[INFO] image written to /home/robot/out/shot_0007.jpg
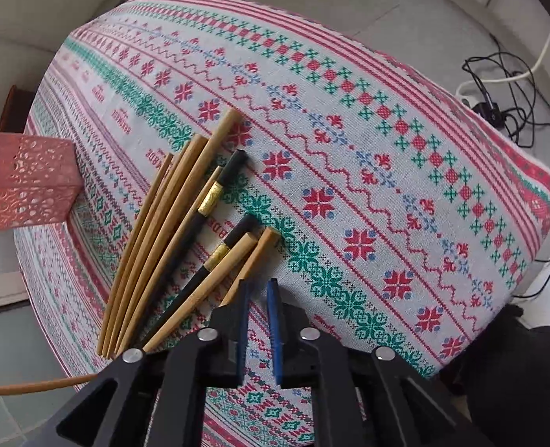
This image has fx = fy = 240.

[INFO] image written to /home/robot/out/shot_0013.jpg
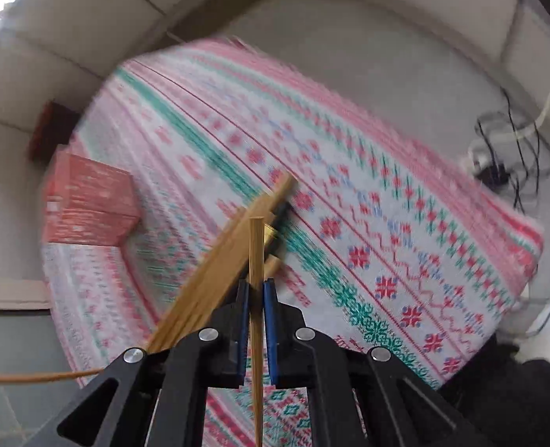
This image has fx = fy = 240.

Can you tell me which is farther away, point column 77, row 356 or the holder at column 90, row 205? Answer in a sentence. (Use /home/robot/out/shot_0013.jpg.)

Point column 77, row 356 is farther.

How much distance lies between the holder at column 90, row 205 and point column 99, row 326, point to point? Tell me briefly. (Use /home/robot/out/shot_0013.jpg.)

Looks like 19.8cm.

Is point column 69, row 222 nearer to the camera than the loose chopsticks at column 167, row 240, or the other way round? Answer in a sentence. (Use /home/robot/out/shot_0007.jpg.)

The loose chopsticks at column 167, row 240 are nearer.

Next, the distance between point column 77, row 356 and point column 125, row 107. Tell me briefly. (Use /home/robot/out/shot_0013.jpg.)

Roughly 45.6cm.

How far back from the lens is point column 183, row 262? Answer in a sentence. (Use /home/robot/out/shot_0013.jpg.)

That's 21.2cm.

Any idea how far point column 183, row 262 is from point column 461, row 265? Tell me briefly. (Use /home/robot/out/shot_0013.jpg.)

Close to 23.0cm.

